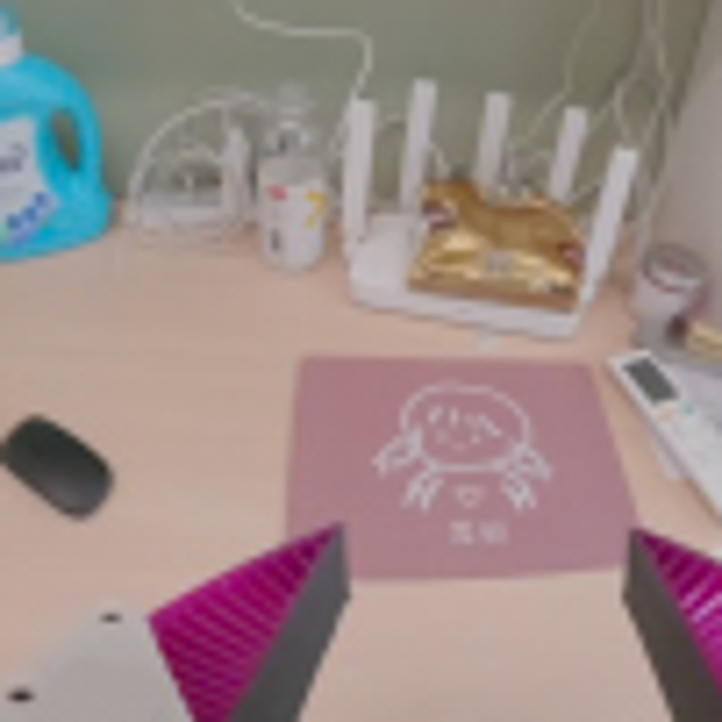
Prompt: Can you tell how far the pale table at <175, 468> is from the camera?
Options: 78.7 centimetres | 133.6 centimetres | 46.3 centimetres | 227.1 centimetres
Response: 46.3 centimetres

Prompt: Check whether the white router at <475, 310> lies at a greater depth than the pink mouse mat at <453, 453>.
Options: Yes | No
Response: Yes

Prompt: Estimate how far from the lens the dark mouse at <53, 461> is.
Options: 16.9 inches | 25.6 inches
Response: 16.9 inches

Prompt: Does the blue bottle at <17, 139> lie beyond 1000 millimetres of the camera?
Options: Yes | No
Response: No

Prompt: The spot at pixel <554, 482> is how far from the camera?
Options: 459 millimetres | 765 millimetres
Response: 459 millimetres

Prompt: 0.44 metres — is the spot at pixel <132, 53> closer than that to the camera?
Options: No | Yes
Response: No

